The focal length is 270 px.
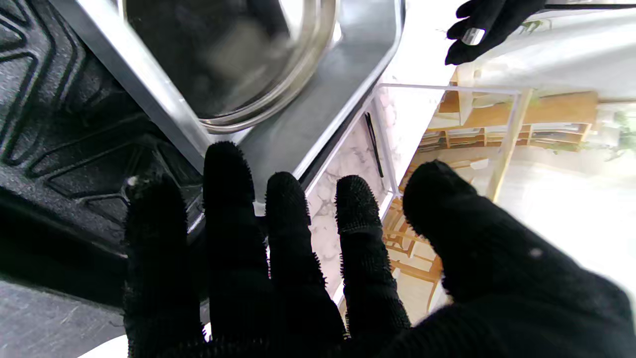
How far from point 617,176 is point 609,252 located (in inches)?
8.85

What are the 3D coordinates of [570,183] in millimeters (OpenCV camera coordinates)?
(651, 4, 675)

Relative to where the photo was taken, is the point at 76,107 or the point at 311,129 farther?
the point at 311,129

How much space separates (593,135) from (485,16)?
758 mm

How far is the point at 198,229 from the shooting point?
213mm

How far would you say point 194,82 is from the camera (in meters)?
0.185

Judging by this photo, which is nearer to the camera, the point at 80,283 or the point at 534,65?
the point at 80,283

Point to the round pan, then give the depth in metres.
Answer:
(224, 54), 0.197 metres

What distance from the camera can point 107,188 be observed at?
0.159m

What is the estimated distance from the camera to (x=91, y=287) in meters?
0.160

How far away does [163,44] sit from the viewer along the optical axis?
164 millimetres

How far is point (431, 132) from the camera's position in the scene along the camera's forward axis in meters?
1.048

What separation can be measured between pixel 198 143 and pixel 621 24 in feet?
4.653

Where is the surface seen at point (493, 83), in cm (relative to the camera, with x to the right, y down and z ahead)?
(72.4, -39.0, 107.2)

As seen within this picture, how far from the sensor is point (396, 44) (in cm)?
26.0

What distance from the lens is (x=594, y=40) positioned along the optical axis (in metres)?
0.903

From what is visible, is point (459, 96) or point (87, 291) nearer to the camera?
point (87, 291)

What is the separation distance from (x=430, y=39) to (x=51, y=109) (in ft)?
1.926
